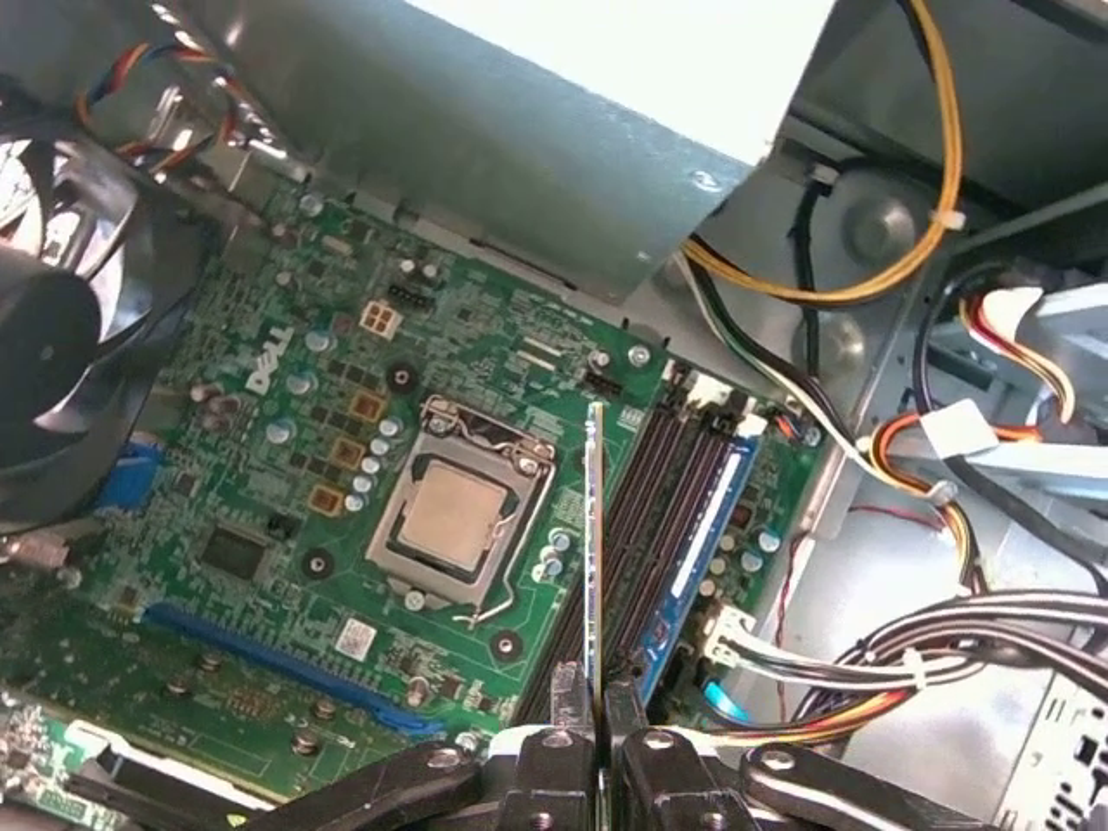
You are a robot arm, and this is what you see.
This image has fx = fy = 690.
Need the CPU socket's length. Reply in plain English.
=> Somewhere around 7.0 cm.
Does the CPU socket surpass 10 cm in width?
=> no
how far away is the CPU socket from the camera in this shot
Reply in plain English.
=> Around 24.8 cm.
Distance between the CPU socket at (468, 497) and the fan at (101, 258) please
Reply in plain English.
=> Roughly 13.2 cm in a straight line.
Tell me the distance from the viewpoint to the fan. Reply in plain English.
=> Depth: 16.9 cm.
